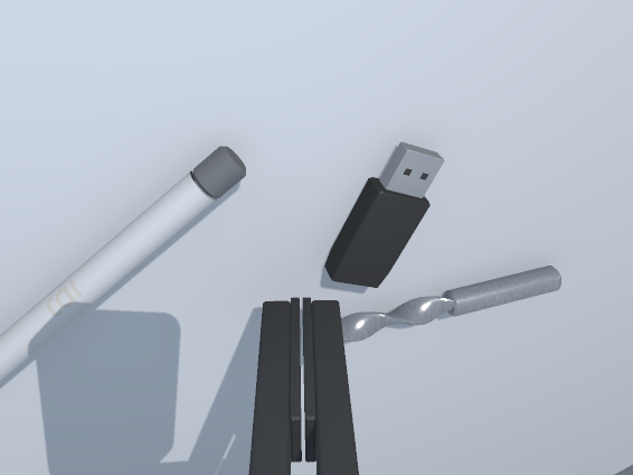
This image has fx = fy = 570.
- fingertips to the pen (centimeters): 5.4
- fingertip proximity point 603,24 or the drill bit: drill bit
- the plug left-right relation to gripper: right
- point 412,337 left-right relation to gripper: right
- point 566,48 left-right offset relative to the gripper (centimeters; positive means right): +6.7
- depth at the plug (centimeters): 14.7
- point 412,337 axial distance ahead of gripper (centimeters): 2.7
